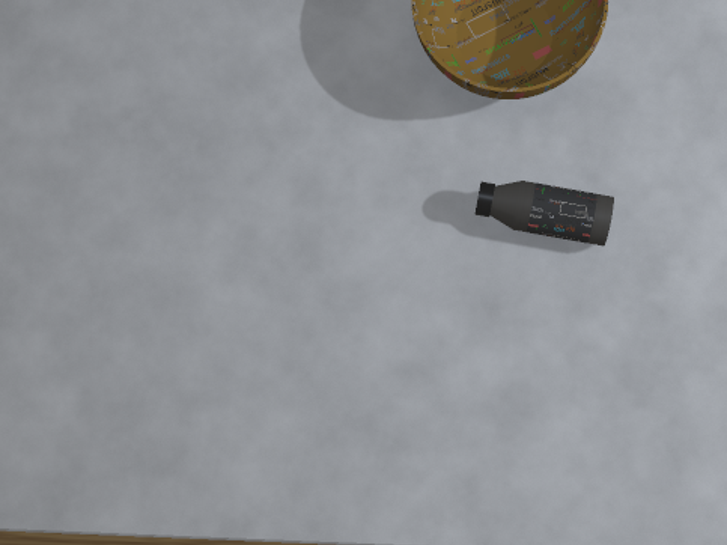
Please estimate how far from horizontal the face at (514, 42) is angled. 0 deg
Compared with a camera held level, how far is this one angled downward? 76 deg
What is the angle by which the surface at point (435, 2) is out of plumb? 36 deg
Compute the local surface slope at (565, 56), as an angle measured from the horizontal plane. 49 deg
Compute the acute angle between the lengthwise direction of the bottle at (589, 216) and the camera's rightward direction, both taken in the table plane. 11 deg
